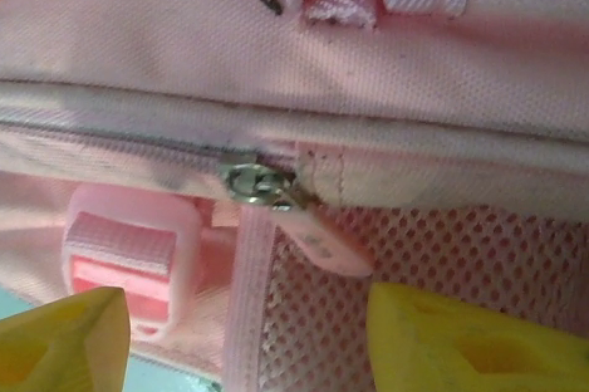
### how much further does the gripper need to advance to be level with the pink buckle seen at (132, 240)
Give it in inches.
0.7 in

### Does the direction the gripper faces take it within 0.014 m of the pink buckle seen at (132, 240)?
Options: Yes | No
No

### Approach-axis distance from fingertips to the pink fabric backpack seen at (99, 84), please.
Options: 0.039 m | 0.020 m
0.020 m

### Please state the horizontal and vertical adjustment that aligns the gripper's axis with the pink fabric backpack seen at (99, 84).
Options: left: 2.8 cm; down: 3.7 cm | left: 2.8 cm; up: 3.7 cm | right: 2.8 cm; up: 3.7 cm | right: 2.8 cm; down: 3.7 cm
left: 2.8 cm; up: 3.7 cm

